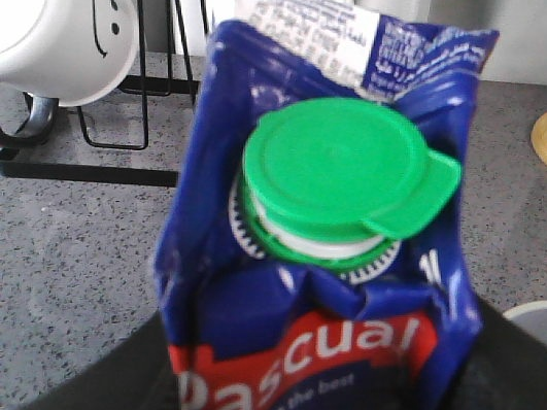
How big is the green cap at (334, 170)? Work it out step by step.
True size: about 3.2 cm
Edge pixels: (244, 170), (459, 170)
Size in the image = 459 - 244 = 215 px
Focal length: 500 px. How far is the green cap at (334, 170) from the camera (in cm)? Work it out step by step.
Distance from the camera = focal length * true size / size in the image = 500 * 3.2 / 215 = 7.4 cm
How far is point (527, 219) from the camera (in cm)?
35.9
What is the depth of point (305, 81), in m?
0.086
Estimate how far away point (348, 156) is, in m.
0.074
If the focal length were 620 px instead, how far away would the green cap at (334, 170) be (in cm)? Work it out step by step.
Distance from the camera = focal length * true size / size in the image = 620 * 3.2 / 215 = 9.2 cm
